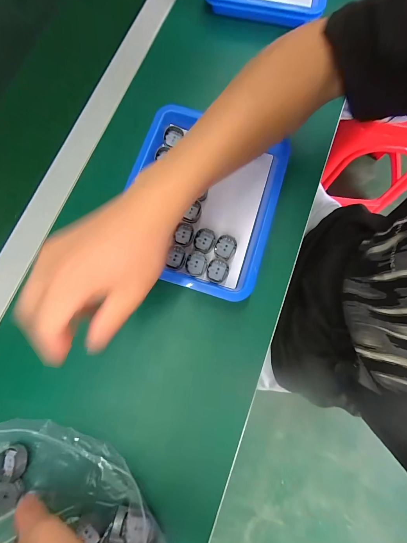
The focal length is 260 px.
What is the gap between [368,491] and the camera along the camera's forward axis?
0.891 m

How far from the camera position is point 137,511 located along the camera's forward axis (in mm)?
262

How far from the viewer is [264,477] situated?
0.958m

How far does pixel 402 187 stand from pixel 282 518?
1190 mm

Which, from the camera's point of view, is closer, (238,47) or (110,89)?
(238,47)

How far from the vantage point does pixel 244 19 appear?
384mm

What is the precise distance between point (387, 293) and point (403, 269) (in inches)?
1.48

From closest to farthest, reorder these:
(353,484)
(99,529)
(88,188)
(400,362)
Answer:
(400,362), (99,529), (88,188), (353,484)

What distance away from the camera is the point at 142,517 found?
0.260 meters

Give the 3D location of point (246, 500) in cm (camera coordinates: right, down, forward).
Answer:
(15.2, 79.2, 94.1)

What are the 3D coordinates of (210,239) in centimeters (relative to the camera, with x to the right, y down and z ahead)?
(0.8, -4.0, 31.2)

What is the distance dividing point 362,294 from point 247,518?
3.364ft

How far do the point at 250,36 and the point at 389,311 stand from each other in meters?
0.465

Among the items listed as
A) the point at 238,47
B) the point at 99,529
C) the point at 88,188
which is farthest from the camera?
the point at 88,188

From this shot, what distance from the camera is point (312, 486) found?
0.937 m

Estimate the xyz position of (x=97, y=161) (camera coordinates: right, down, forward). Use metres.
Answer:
(-0.268, -0.279, 0.657)

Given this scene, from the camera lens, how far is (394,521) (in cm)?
85.4

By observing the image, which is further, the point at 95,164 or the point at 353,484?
the point at 353,484

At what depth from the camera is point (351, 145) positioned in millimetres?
712

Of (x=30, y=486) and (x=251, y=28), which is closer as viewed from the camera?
(x=30, y=486)

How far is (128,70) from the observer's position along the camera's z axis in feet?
1.889

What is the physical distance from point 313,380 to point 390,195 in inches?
32.83

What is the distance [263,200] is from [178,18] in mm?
355
